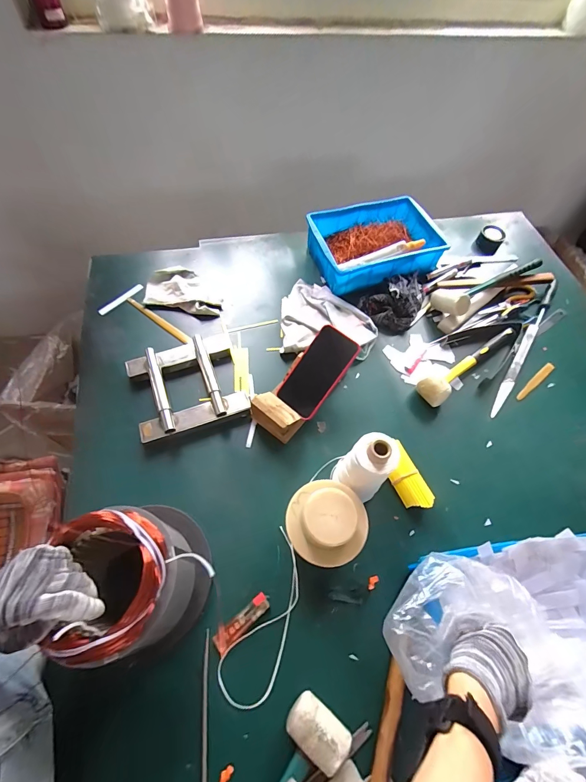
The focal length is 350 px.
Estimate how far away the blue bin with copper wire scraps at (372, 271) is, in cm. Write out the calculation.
Edge pixels: (312, 260), (437, 227)
Physical size: about 31.0 cm
Apparent size = sqrt((437 - 312)^2 + (260 - 227)^2) = 129 px
Depth = focal length * physical size / apparent size = 350 * 31.0 / 129 = 84.1 cm
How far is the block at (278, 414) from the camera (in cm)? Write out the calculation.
Edge pixels: (252, 398), (295, 433)
Physical size: about 9.8 cm
Apparent size = sqrt((295 - 252)^2 + (433 - 398)^2) = 55 px
Depth = focal length * physical size / apparent size = 350 * 9.8 / 55 = 62.4 cm
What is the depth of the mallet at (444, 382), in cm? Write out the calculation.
Edge pixels: (427, 404), (510, 327)
Physical size: about 23.0 cm
Apparent size = sqrt((510 - 427)^2 + (404 - 327)^2) = 113 px
Depth = focal length * physical size / apparent size = 350 * 23.0 / 113 = 71.2 cm
